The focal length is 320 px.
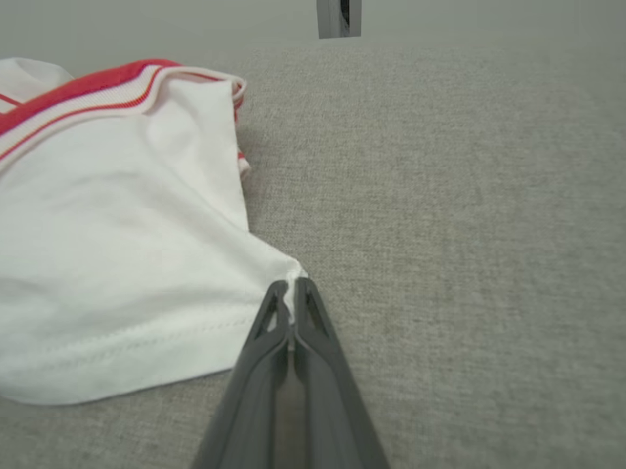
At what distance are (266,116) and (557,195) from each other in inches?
5.23

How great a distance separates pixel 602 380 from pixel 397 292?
0.05 m

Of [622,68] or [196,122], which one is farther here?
[622,68]

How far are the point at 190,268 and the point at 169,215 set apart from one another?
0.067 ft

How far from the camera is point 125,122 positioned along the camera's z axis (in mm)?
117

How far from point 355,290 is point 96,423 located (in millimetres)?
84

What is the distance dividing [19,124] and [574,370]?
19.5 cm

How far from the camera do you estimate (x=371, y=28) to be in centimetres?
52.8

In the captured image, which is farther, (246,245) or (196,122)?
(196,122)

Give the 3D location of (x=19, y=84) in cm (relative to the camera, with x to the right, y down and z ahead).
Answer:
(-15.4, -8.0, 15.8)

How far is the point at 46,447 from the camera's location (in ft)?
0.25

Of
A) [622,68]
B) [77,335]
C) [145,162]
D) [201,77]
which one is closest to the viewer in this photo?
[77,335]

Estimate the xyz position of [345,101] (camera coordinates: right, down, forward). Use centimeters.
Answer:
(1.6, -7.0, 17.7)

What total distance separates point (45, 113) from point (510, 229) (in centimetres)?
17.2

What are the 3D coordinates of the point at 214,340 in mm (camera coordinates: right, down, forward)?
(-29, 31, 90)

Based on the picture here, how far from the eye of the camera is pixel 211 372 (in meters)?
0.09

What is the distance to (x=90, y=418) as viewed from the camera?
8.1 centimetres

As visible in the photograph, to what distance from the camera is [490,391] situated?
0.08 m

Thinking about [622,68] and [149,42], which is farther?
[149,42]

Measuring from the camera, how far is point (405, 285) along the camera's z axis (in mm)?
100

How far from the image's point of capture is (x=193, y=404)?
8.2cm

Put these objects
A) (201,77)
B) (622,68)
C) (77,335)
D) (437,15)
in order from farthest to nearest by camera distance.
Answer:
1. (437,15)
2. (622,68)
3. (201,77)
4. (77,335)

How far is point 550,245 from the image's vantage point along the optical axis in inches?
4.17
